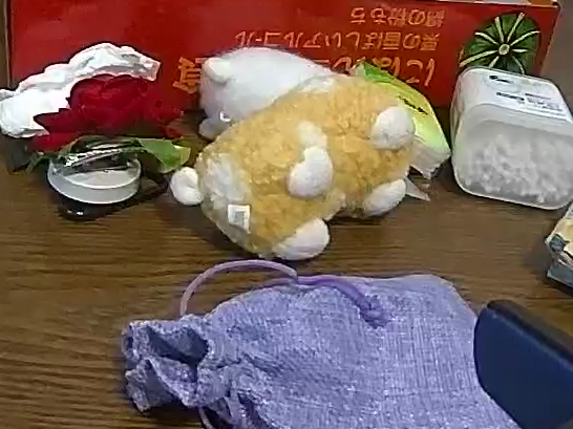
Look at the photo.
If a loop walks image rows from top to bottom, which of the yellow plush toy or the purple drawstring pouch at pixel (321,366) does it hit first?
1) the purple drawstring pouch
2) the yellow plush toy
2)
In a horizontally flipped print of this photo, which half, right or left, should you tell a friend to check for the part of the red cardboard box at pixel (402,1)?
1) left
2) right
1)
